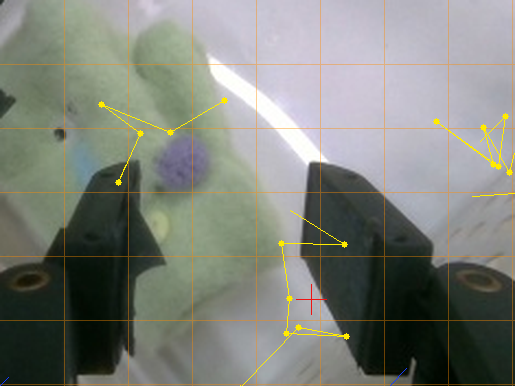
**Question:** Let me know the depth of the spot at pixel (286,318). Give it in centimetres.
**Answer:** 17.4 centimetres.

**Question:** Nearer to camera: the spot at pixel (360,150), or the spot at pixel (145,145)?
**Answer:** The spot at pixel (145,145).

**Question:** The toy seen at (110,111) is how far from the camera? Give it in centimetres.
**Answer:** 13.2 centimetres.

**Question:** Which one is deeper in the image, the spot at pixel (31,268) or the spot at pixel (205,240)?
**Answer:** The spot at pixel (205,240).

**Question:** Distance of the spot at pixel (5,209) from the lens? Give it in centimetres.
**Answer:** 18.3 centimetres.

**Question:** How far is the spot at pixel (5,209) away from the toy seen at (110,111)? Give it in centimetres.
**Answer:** 8.6 centimetres.

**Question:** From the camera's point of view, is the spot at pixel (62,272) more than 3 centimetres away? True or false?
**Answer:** True.

